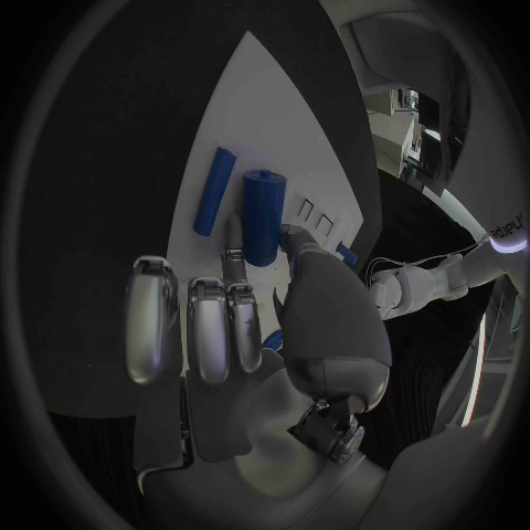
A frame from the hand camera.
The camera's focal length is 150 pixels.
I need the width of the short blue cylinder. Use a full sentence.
The breadth of the short blue cylinder is about 30 mm.
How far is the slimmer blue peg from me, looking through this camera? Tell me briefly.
The depth at the slimmer blue peg is 91 mm.
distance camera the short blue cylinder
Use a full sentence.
The camera is separated from the short blue cylinder by 107 mm.
